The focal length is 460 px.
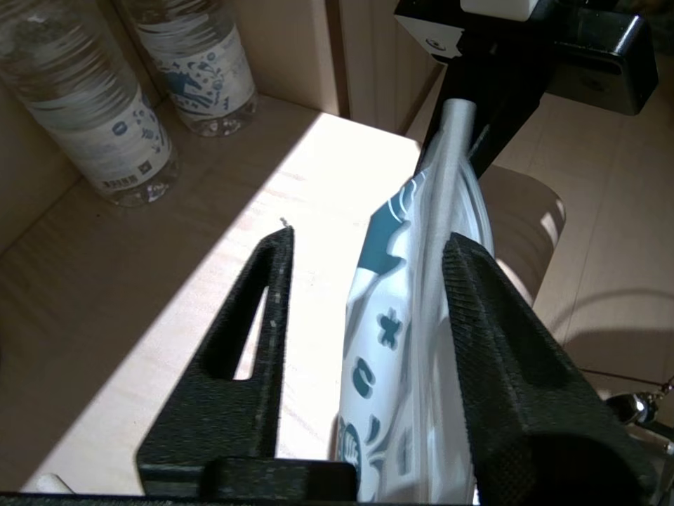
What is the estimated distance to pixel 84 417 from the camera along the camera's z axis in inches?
10.48

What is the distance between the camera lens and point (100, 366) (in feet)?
0.925

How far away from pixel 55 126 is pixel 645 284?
3.804ft

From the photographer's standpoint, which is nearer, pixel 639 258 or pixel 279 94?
pixel 279 94

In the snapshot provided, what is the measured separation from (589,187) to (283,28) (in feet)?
3.564

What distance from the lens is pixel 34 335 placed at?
0.298 m

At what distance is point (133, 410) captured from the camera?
265 millimetres

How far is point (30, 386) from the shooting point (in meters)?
0.280

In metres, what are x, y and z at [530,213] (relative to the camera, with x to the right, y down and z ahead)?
(0.134, -0.027, 0.319)

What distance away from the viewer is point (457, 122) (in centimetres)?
18.5

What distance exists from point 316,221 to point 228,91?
12.5cm

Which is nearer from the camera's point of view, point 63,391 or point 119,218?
point 63,391

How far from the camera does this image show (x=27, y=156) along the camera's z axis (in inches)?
12.99

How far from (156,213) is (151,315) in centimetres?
8.6

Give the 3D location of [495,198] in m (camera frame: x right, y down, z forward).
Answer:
(0.112, -0.039, 0.327)

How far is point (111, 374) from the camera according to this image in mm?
278

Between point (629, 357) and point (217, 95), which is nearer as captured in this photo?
point (217, 95)

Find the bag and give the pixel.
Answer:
[387,337]
